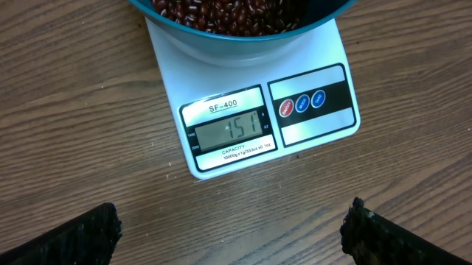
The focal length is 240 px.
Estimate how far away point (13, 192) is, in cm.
19.4
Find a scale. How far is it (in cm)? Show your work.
Pixel: (171, 66)
Endpoints: (170, 101), (344, 52)
Size in pixels = sqrt((344 - 170)^2 + (101 - 52)^2) = 181 px
True size: about 15.0 cm
Depth = focal length * true size / size in pixels = 240 * 15.0 / 181 = 19.9 cm
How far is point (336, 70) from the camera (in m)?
0.202
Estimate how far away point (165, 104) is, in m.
0.208
